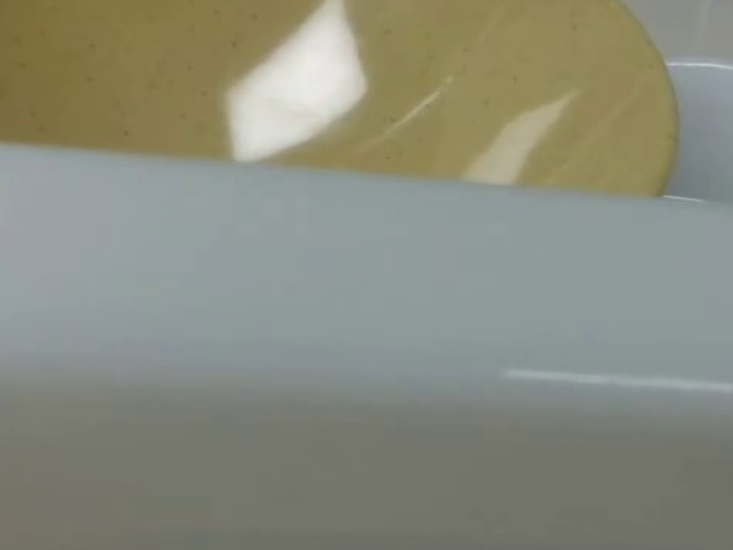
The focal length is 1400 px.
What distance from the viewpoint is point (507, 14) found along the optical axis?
348mm

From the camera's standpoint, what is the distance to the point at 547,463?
0.127 m

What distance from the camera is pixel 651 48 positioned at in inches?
12.36

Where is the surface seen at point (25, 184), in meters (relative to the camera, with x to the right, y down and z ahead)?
(-0.032, -0.008, 0.133)

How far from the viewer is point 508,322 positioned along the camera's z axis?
0.418 ft

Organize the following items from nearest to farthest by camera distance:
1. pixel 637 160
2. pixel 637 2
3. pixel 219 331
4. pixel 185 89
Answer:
1. pixel 219 331
2. pixel 637 160
3. pixel 185 89
4. pixel 637 2

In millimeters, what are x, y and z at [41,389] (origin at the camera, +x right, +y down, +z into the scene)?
(-28, 10, 122)

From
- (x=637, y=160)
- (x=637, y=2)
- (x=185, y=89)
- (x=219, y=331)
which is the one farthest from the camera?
(x=637, y=2)

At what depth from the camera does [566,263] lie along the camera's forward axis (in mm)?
133

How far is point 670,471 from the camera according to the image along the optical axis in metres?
0.128

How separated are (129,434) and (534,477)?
0.037m

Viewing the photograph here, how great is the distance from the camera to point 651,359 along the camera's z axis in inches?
4.97

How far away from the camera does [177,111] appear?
36.2 centimetres

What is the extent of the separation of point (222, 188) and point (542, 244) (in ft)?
0.102

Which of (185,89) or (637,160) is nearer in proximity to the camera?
(637,160)

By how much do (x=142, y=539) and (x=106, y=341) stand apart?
0.076ft

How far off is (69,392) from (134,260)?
1.4 centimetres

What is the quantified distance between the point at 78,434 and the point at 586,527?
48mm

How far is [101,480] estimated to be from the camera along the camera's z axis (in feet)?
0.422

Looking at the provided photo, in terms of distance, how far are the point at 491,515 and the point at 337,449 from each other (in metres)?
0.017

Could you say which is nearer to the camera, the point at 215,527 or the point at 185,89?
the point at 215,527

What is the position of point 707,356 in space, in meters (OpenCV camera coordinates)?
(0.031, 0.007, 0.127)
